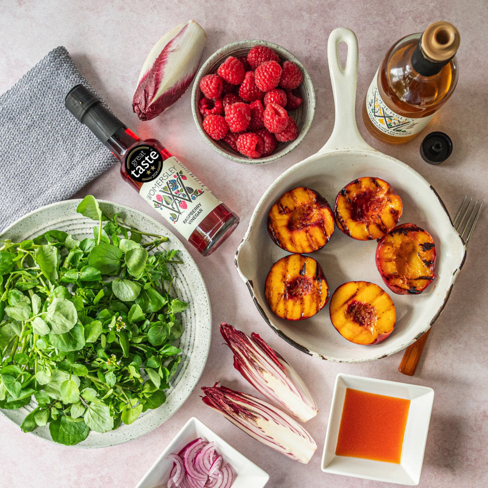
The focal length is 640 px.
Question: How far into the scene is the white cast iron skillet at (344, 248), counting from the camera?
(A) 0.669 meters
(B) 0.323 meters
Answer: A

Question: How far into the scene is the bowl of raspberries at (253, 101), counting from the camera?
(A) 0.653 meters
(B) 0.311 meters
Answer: A

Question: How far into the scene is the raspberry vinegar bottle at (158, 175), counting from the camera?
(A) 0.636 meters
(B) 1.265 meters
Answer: A

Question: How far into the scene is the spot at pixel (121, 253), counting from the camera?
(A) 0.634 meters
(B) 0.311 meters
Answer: A

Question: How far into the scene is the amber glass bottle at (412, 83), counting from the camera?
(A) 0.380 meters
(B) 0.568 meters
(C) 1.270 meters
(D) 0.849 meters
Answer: B

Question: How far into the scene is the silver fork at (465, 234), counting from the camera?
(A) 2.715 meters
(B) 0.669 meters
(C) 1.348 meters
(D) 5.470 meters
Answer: B

